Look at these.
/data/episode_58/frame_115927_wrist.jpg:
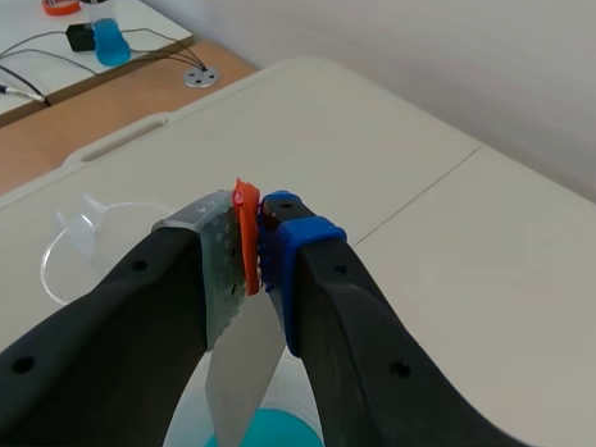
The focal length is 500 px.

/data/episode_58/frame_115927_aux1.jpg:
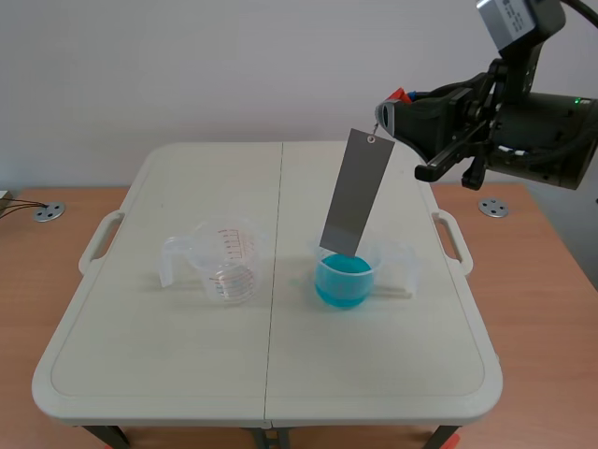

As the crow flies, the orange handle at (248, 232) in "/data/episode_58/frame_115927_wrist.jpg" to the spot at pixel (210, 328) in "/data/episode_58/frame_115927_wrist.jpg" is 2.4 cm.
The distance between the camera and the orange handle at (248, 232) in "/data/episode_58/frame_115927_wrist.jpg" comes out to 12.2 cm.
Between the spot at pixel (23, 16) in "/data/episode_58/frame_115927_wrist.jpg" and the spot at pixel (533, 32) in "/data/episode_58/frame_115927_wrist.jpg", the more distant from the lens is the spot at pixel (23, 16) in "/data/episode_58/frame_115927_wrist.jpg".
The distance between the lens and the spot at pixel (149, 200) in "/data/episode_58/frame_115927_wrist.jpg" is 47.6 cm.
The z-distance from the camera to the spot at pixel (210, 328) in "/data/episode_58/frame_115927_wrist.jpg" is 11.2 cm.
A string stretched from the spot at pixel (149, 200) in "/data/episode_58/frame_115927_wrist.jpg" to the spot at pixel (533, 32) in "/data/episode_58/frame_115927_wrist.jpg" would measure 46.3 cm.
